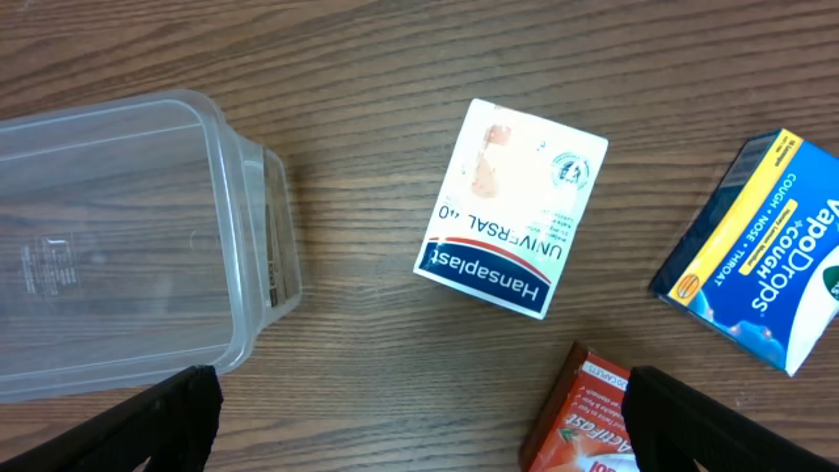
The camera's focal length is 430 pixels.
Euclidean distance to the box near <526, 161> from fingertips (cm)	17.5
